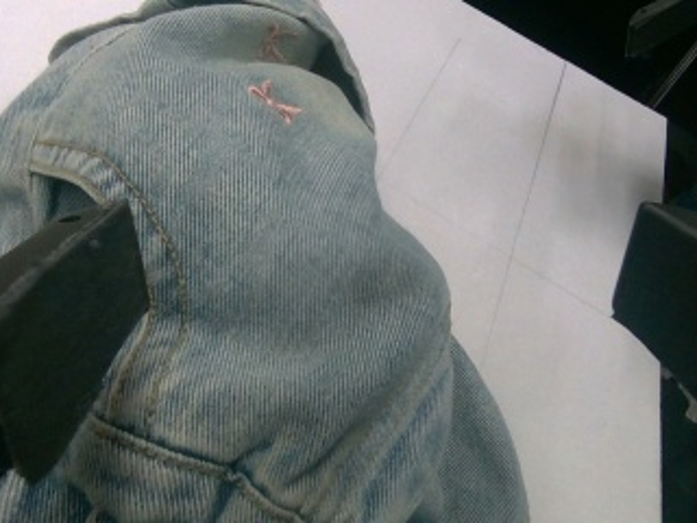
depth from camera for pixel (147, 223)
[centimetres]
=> 11.0
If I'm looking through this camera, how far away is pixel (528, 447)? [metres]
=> 0.224
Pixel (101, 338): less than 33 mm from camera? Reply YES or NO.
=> NO
